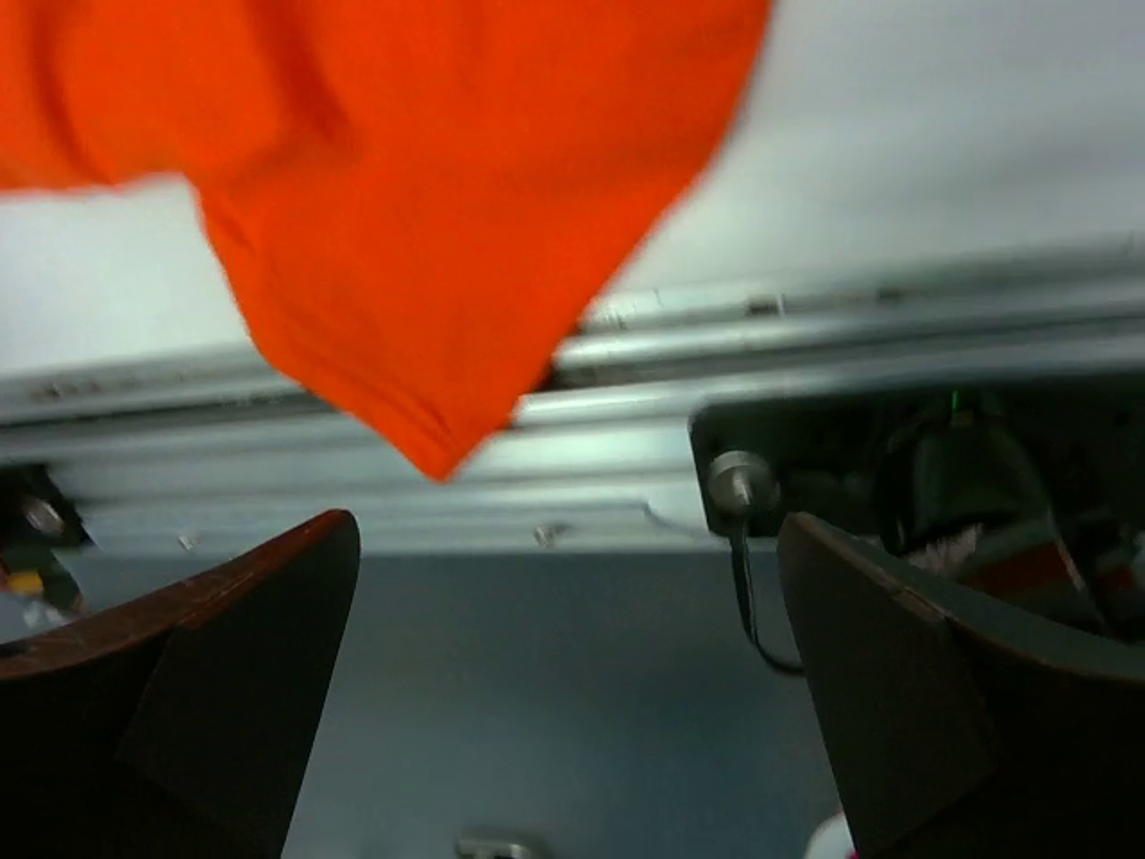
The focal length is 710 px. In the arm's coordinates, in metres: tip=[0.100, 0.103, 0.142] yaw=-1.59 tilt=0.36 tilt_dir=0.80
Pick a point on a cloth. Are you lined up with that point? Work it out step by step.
Cloth: pixel (426, 178)
Spot straight below the gripper: (661, 263)
Offset right in the image ≈ -0.087 m
Offset up in the image ≈ 0.026 m
Image right, in the arm's axes = (cos(yaw), sin(yaw)) = (cos(-1.59), sin(-1.59)) = (-0.019, -1.000)
Image up, in the arm's axes = (-sin(yaw), cos(yaw)) = (1.000, -0.019)
Move = offset right × image right + offset up × image up = -0.087 × (-0.019, -1.000) + 0.026 × (1.000, -0.019) = (0.028, 0.087) m
New position = tip + move = (0.100, 0.103) + (0.028, 0.087) = (0.128, 0.190) m
Length of the move = √(0.028² + 0.087²) = 0.091 m
Lined up (within 0.02 m)? 0.091 ≥ 0.02, so no
